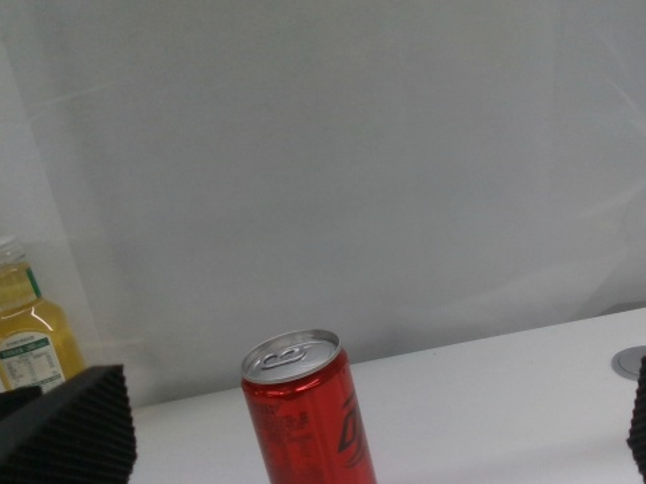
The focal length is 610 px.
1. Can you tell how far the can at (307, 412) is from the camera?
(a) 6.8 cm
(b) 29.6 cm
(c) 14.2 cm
b
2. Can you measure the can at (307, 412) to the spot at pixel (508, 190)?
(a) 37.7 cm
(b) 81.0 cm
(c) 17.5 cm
a
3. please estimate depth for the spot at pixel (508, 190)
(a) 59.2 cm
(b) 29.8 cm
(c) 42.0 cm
a
